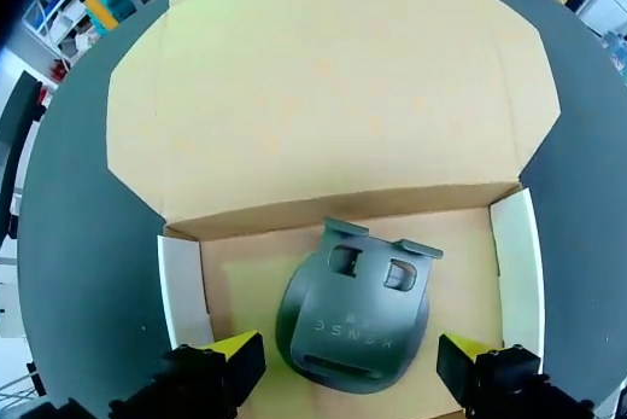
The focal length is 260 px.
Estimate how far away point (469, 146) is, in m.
0.101
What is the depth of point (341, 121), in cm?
9.5
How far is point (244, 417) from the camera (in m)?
0.132
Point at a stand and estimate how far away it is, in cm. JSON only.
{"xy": [355, 320], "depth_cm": 11.8}
